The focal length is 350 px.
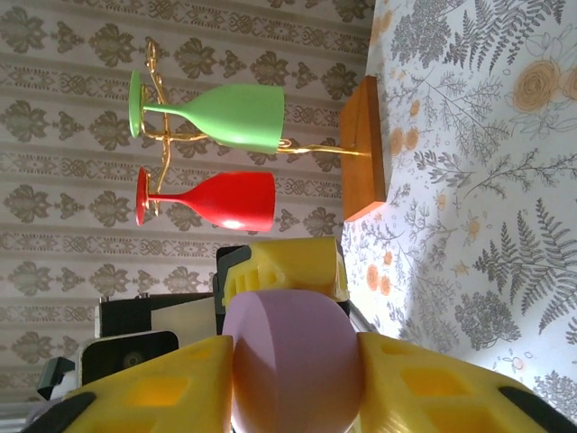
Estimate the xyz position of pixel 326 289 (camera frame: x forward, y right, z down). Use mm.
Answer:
(117, 12, 24)

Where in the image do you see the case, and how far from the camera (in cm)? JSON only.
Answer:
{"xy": [293, 361], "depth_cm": 7.6}

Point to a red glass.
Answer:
(216, 200)

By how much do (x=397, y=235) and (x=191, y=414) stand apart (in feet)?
1.467

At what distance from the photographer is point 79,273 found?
26.00 inches

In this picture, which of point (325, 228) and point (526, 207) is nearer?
point (526, 207)

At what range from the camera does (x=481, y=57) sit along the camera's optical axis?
0.340 m

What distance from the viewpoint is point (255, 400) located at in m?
0.080

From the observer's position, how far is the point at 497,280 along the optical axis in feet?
1.006

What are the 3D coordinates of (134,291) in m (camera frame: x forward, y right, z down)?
(0.690, -0.308, 0.149)

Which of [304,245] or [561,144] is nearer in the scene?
[304,245]

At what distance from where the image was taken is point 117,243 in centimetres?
66.3

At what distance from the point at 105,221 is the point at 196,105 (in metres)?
0.365

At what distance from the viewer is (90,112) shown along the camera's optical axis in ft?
1.984

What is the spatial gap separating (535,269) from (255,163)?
50.9 centimetres

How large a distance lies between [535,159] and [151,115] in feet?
1.906

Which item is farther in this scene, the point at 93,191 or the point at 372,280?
the point at 93,191

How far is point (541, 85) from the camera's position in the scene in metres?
0.276

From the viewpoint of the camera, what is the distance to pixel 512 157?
29.9 cm

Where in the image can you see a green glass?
(225,115)
